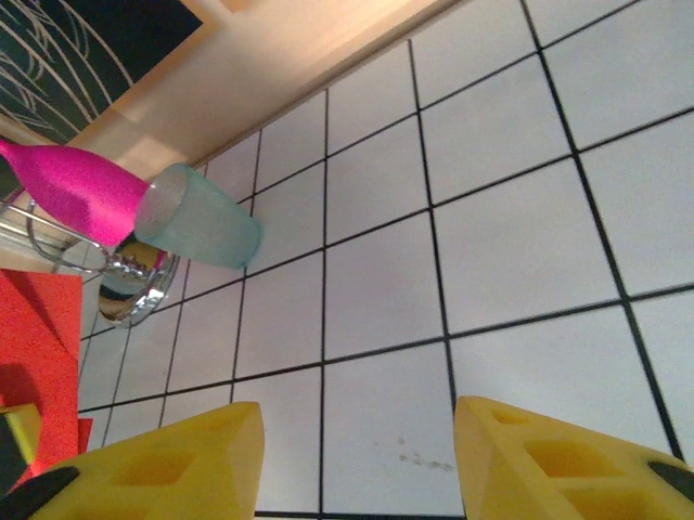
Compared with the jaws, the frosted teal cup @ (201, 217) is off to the left.
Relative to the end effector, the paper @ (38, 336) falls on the left.
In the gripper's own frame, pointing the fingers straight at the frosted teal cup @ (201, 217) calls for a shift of 12.5 cm to the left and 5.2 cm down.
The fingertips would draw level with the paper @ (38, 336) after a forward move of 16.0 cm.
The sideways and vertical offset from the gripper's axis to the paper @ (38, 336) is 20.5 cm to the left and 9.4 cm down.
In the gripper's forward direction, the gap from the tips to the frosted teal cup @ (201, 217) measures 27.1 cm.
